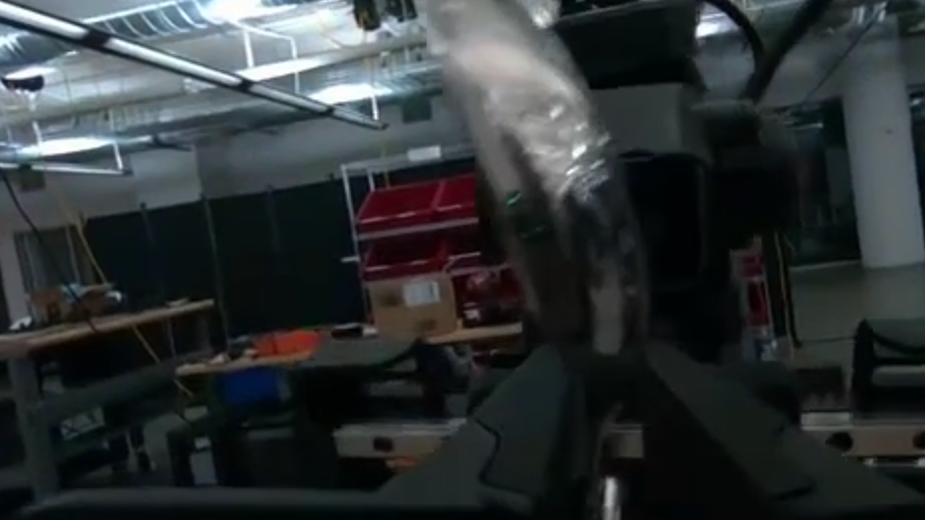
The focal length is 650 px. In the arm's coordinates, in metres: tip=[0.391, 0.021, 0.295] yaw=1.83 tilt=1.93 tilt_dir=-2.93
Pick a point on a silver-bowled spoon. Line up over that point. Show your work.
Silver-bowled spoon: at (535, 158)
Spot straight below the gripper: (617, 375)
Error right in the picture ≈ -0.008 m
Error up in the picture ≈ -0.011 m, after correcting for the viewing angle (in raw pixels, the point is above the landing spot)
Picture right, in the arm's axes = (cos(yaw), sin(yaw)) = (cos(1.83), sin(1.83)) = (-0.256, 0.967)
Picture up, in the arm's axes = (-sin(yaw), cos(yaw)) = (-0.967, -0.256)
Move = error right × picture right + error up × picture up = -0.008 × (-0.256, 0.967) + (-0.011) × (-0.967, -0.256) = (0.013, -0.005) m
Goal = tip + move = (0.391, 0.021) + (0.013, -0.005) = (0.404, 0.016) m
Length of the move = √(0.013² + (-0.005)²) = 0.014 m
Already lined up (within 0.02 m)? 0.014 < 0.02, so yes
